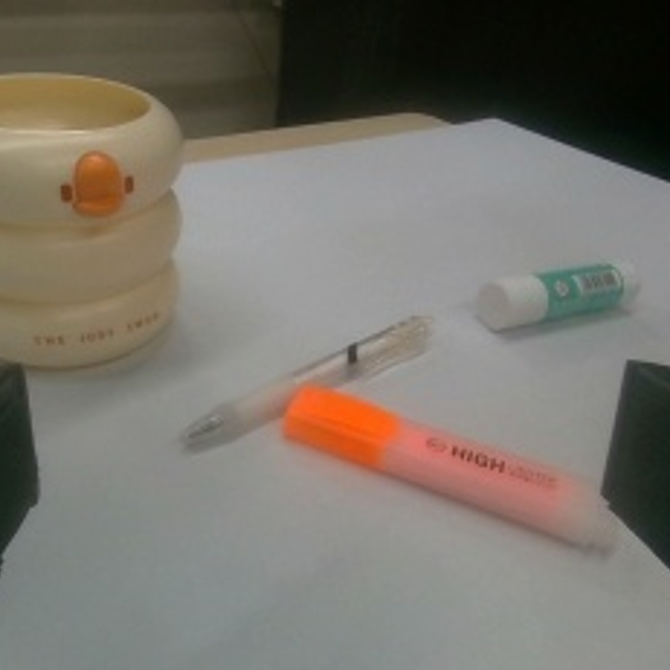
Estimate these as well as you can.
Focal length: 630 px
From the image, the width of the highlighter at (x=445, y=462) is estimated at 1 inch.
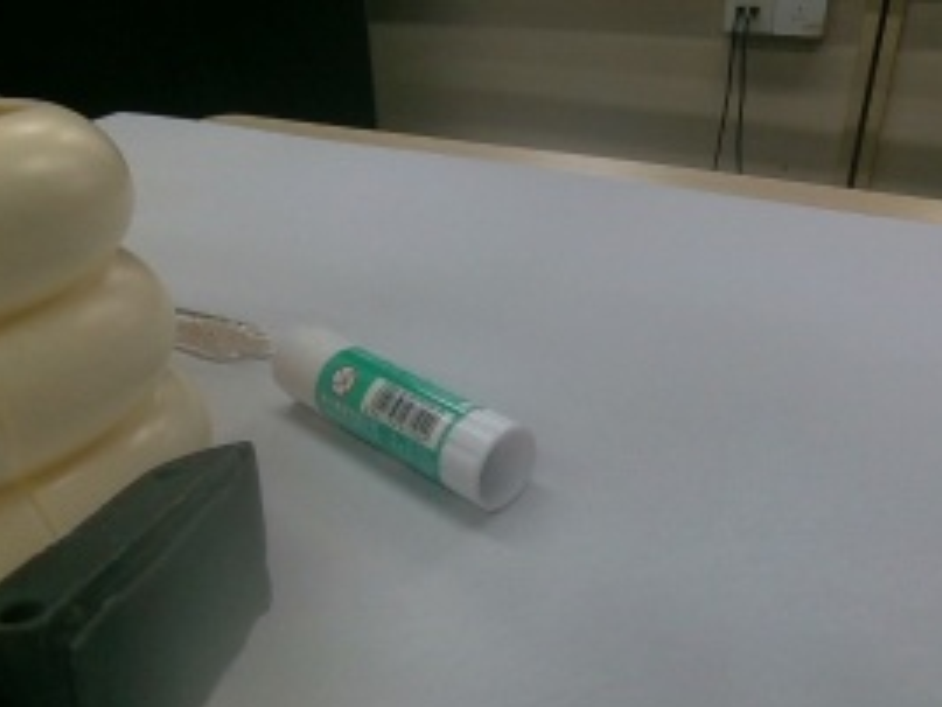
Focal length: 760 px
From the image, the width of the glue stick is estimated at 1 inch.
